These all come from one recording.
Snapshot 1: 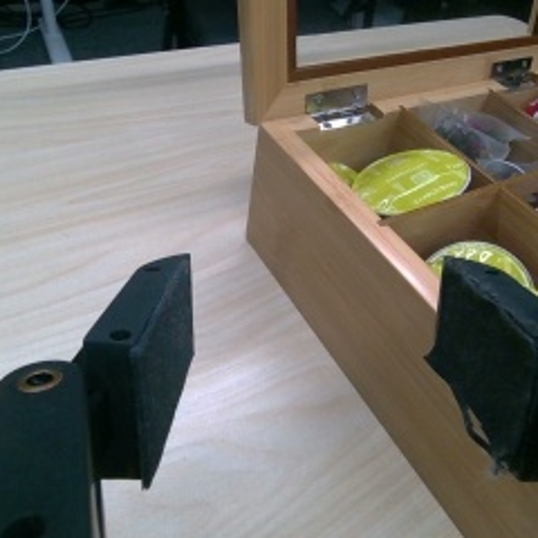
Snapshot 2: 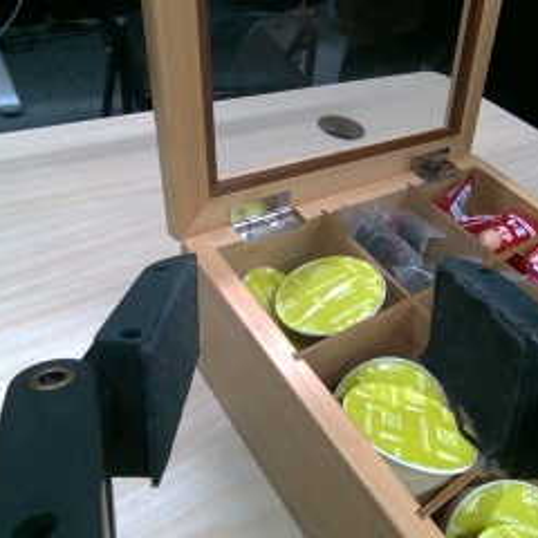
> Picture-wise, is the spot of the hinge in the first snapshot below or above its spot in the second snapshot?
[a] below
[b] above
[b]
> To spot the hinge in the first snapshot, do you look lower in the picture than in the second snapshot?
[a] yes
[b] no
[b]
